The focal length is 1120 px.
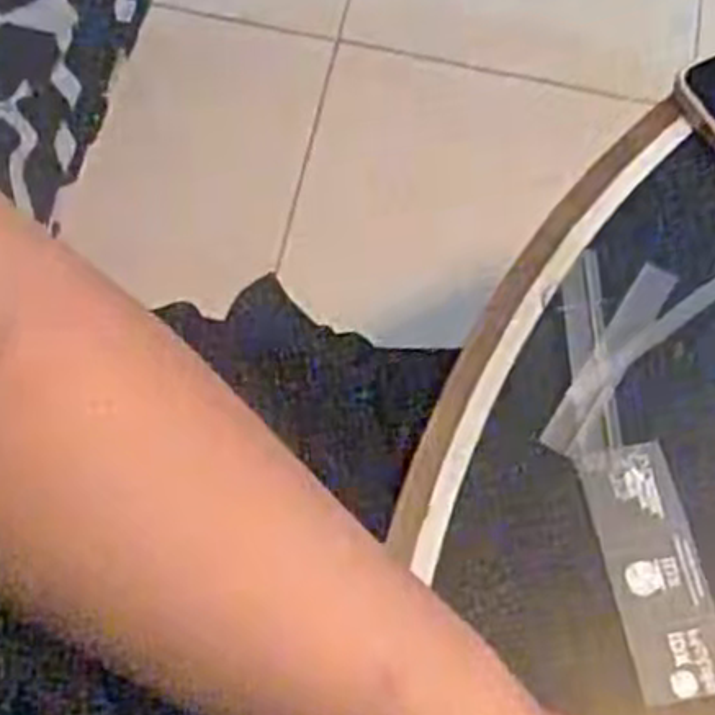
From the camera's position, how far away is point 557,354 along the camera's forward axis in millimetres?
481

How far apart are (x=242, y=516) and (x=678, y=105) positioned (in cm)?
32.5

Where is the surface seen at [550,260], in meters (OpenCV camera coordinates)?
(0.087, -0.044, 0.503)

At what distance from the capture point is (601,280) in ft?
1.638

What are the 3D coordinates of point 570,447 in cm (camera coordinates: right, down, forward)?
(8.9, 3.7, 46.4)

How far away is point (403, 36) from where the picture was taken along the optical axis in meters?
1.520

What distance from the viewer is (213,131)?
1.431 m

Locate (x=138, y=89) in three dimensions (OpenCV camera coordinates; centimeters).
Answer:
(-27.4, -33.5, 140.2)

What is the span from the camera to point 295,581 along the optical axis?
338 millimetres

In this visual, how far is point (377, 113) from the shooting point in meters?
1.393

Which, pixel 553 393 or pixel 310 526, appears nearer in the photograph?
pixel 310 526

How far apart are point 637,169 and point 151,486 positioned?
0.306 meters

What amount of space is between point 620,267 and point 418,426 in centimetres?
12.1

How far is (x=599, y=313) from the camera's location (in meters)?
0.491

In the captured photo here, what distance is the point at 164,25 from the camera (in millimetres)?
1338

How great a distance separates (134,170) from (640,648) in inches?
46.40

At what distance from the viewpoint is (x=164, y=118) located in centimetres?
142.4

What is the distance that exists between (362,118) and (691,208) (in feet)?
3.017

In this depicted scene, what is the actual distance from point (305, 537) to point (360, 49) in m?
1.071

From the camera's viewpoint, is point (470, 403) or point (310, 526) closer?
point (310, 526)
